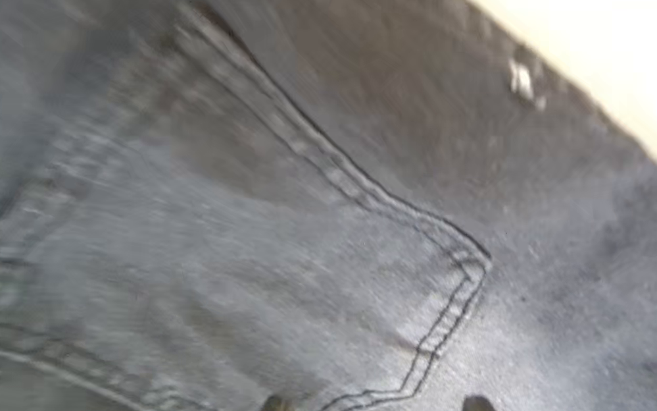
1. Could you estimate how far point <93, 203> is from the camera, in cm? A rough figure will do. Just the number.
14
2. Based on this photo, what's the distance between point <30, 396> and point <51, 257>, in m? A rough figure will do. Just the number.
0.06
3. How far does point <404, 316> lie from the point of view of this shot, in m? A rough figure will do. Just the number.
0.16
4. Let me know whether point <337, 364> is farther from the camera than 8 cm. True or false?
true
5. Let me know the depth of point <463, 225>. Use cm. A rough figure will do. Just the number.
14
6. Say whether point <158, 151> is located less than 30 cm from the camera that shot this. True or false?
true
